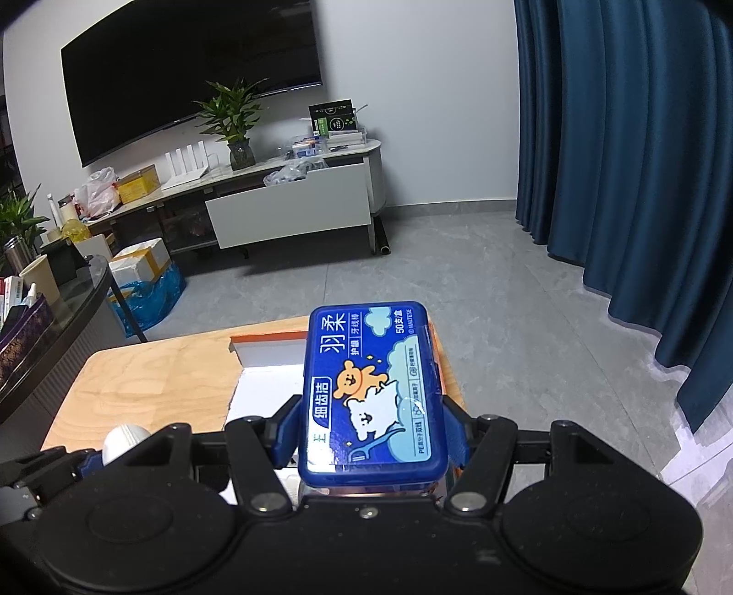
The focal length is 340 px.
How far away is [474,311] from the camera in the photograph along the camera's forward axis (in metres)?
1.071

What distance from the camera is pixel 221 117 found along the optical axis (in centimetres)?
112.5

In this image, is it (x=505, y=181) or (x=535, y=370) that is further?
(x=505, y=181)

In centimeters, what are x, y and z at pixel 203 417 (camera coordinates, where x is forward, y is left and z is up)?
(34.8, 19.0, -11.0)

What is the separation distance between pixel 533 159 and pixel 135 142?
1.986m

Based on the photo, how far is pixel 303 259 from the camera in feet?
4.849

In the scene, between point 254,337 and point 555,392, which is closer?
point 254,337

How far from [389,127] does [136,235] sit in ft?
4.267

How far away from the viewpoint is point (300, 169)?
114.6 centimetres

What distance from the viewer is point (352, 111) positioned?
4.202 ft

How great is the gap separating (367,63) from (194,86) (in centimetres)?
81.3

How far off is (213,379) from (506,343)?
2.645ft

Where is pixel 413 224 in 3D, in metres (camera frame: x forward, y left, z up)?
(1.644, -0.224, 0.481)

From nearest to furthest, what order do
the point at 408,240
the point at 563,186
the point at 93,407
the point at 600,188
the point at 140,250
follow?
the point at 93,407 → the point at 600,188 → the point at 563,186 → the point at 140,250 → the point at 408,240

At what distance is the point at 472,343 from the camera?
96.0 cm

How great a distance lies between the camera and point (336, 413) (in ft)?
0.402

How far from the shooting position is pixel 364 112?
1.377 metres

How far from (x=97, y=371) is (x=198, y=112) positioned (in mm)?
1373

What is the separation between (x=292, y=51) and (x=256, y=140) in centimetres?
48.4

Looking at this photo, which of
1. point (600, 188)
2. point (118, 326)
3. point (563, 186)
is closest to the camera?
point (118, 326)

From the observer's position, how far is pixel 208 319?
120.3cm

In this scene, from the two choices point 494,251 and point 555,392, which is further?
point 494,251

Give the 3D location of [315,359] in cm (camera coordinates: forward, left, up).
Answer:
(13.9, 2.2, -1.6)
